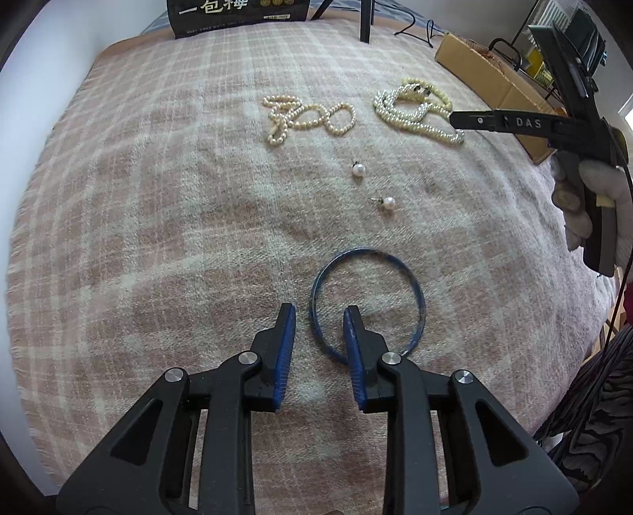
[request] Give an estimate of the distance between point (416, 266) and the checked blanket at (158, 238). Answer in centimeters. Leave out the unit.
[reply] 16.0
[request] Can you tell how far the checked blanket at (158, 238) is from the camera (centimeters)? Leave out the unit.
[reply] 12.6
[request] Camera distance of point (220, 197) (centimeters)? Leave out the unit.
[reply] 14.0
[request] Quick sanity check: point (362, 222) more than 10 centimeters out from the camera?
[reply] Yes.
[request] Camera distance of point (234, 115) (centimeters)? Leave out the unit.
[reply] 16.7
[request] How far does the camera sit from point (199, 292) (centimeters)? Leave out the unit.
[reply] 11.9
